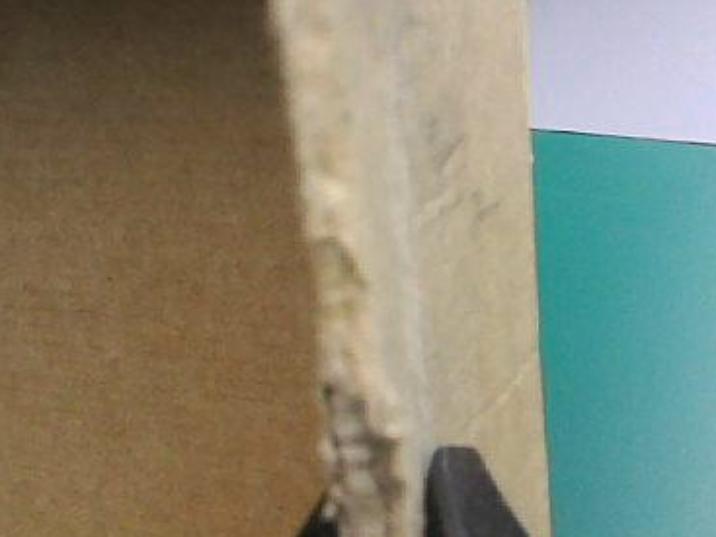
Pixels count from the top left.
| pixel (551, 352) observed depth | 582 mm |
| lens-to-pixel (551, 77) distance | 2027 mm |
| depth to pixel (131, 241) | 225 mm |
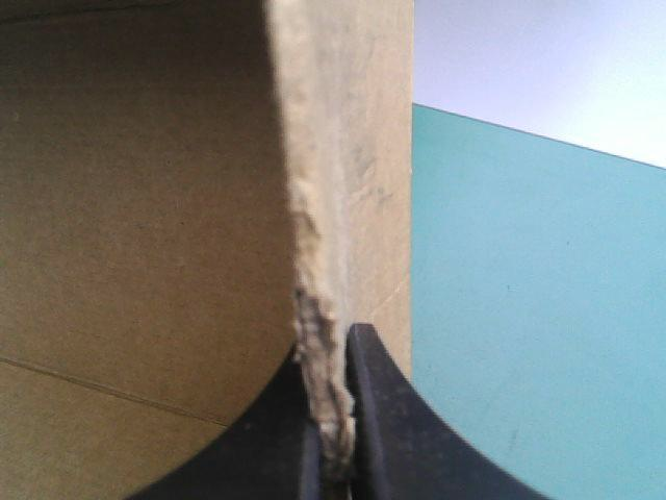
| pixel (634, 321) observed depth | 518 mm |
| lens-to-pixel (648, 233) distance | 569 mm |
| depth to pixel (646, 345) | 504 mm |
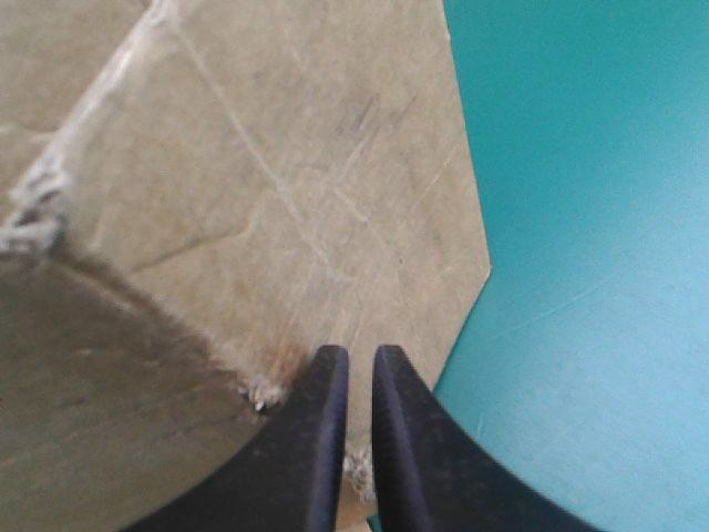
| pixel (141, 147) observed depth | 79 mm |
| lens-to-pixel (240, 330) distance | 101 mm |
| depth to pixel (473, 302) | 228 mm |
